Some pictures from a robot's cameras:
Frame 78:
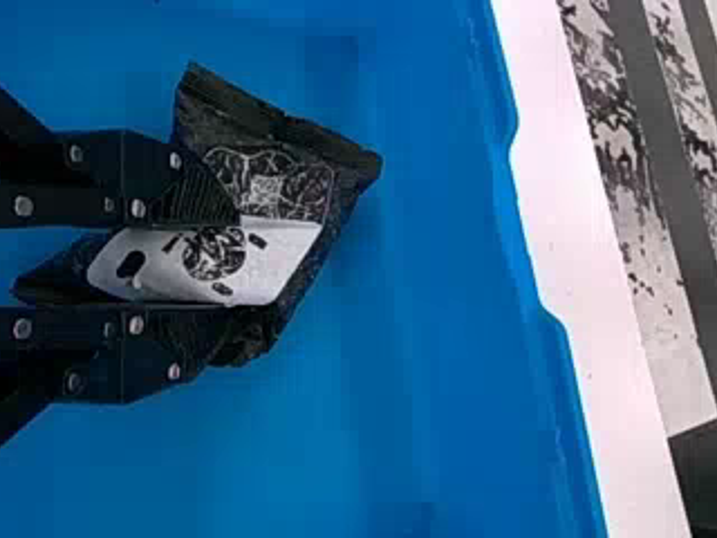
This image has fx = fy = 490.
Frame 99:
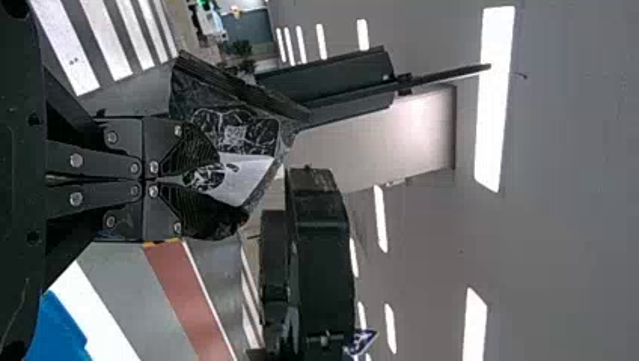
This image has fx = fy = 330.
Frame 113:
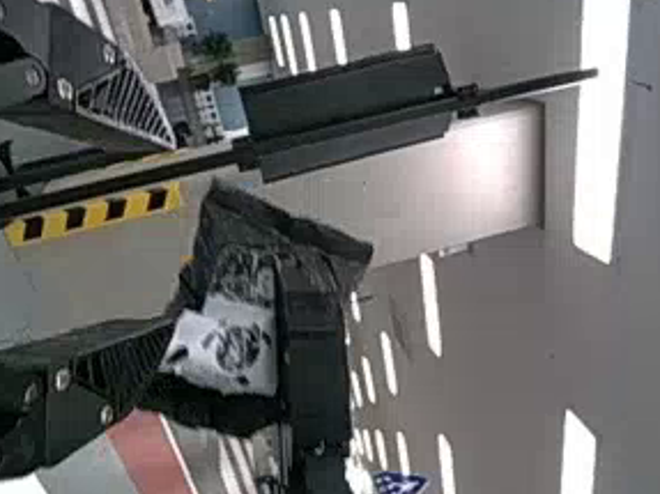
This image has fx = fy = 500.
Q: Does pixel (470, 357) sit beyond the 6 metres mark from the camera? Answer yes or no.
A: No.
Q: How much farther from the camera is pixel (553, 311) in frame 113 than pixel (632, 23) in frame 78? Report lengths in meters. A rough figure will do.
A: 0.9
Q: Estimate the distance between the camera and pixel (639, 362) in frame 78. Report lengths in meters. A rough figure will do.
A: 0.3
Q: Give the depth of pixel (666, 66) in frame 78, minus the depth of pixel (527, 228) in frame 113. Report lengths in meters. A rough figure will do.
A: -0.9
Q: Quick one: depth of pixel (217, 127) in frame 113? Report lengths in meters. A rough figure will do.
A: 11.6
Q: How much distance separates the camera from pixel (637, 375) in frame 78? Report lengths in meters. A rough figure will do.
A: 0.3
